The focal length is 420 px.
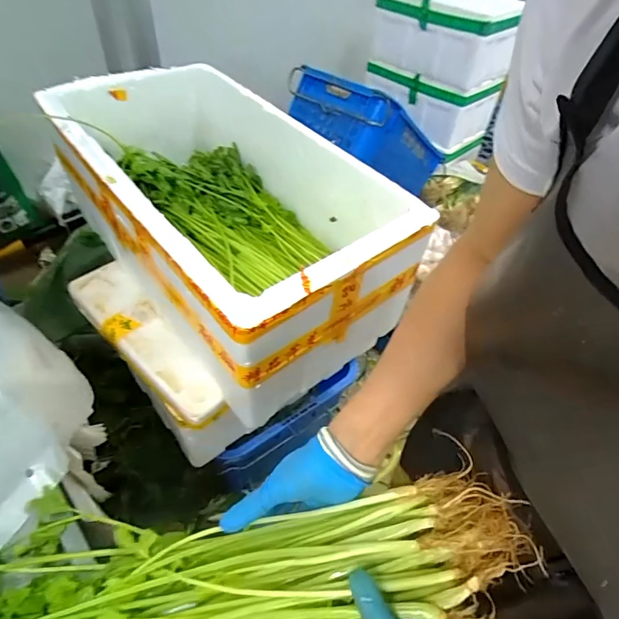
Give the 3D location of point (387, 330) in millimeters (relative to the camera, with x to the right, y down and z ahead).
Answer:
(160, 42, 866)

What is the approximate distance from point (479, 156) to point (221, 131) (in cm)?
173.8

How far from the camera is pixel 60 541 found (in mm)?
447

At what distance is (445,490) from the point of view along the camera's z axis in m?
0.37

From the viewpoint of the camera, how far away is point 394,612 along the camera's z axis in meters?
0.32

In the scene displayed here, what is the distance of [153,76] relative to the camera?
0.90 m

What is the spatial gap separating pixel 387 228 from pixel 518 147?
0.37 m

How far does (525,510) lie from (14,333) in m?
0.67

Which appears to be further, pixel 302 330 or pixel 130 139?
pixel 130 139

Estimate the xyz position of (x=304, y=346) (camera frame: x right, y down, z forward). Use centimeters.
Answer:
(-0.7, 5.5, 63.2)

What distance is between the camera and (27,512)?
1.486 feet

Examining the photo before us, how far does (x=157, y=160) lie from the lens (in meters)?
0.94

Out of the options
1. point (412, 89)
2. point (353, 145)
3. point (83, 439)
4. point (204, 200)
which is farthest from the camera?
point (412, 89)

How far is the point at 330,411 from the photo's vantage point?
1.19 metres

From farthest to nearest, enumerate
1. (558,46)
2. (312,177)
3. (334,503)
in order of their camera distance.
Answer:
1. (312,177)
2. (334,503)
3. (558,46)

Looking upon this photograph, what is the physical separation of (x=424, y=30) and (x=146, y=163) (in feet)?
4.53

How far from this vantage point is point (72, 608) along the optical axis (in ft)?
1.25

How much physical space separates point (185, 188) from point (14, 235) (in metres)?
1.16

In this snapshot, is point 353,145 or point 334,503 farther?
point 353,145

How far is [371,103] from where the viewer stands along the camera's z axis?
4.176 ft

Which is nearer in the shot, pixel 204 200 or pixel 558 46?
pixel 558 46

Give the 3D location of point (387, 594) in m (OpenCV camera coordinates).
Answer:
(0.062, 0.227, 0.336)

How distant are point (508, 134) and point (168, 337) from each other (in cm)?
72.2
